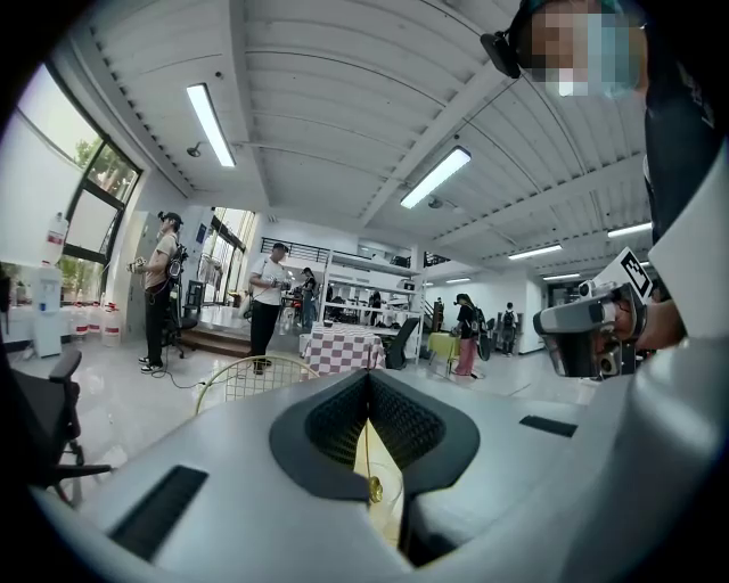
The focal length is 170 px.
Query: In the actual world, point [505, 335] is how far from point [344, 313]? Round it.
Result: Around 5.5 metres
Query: For point [211, 352] and point [221, 194], whose distance to the camera is larger?
Result: Point [221, 194]
Query: Point [344, 313] is less than 3.7 metres from camera, true?
Result: Nope
Query: I need to know which is nearer the camera, point [219, 364] or point [349, 342].
Result: Point [349, 342]
